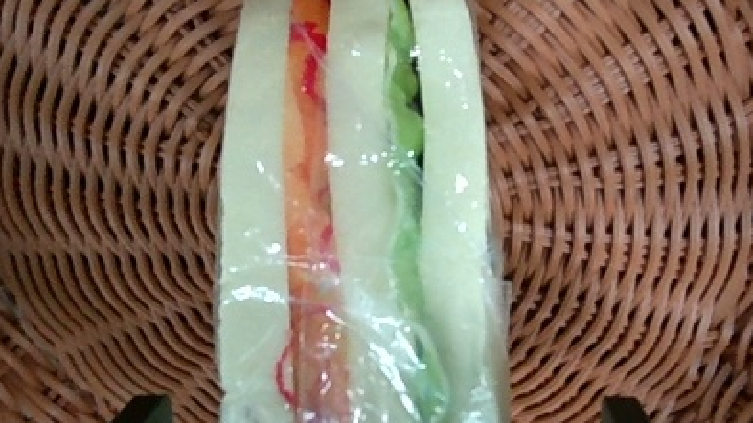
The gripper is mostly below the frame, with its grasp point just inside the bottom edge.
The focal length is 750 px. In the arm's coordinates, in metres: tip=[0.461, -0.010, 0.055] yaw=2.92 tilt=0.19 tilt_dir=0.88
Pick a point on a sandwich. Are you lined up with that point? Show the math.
Sandwich: at (357, 335)
Spot straight below the gripper: (392, 410)
Error right in the picture ≈ -0.001 m
Error up in the picture ≈ 0.036 m
Picture right, in the arm's axes = (cos(yaw), sin(yaw)) = (cos(2.92), sin(2.92)) = (-0.976, 0.220)
Picture up, in the arm's axes = (-sin(yaw), cos(yaw)) = (-0.220, -0.976)
Move = error right × picture right + error up × picture up = -0.001 × (-0.976, 0.220) + 0.036 × (-0.220, -0.976) = (-0.007, -0.035) m
Target = tip + move = (0.461, -0.010) + (-0.007, -0.035) = (0.454, -0.045) m
Length of the move = √((-0.007)² + (-0.035)²) = 0.036 m
Lined up (within 0.02 m)? 0.036 ≥ 0.02, so no
